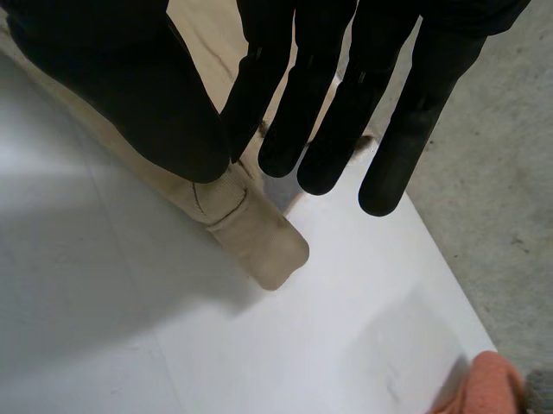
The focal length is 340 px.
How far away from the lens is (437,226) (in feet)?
1.893

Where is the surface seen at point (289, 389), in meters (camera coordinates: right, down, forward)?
(0.008, 0.097, 0.176)

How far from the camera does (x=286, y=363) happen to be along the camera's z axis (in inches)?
7.21

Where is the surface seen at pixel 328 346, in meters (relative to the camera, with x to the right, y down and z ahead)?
(0.035, 0.091, 0.217)

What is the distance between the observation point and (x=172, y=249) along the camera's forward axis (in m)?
0.164

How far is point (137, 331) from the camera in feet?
0.443

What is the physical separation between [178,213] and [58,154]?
6.0cm

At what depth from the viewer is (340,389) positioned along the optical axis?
0.206 meters

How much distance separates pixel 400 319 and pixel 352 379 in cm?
11.3

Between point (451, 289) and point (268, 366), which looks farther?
point (451, 289)

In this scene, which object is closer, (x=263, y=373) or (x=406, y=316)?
(x=263, y=373)

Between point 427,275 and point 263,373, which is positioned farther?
point 427,275

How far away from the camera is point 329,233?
0.289 m

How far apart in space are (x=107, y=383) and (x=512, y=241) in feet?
1.921

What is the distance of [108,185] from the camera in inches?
6.16

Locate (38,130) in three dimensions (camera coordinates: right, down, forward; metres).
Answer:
(-0.102, -0.032, 0.146)

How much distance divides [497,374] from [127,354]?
0.315m

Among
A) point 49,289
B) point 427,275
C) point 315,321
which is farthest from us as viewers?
point 427,275

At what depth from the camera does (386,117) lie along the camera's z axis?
606 mm

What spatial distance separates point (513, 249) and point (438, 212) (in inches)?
4.72

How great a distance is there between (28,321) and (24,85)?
10.5cm

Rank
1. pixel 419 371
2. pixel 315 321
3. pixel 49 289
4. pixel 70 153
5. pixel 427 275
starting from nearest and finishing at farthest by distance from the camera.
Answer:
pixel 49 289, pixel 70 153, pixel 315 321, pixel 419 371, pixel 427 275

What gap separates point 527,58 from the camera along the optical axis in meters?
0.488
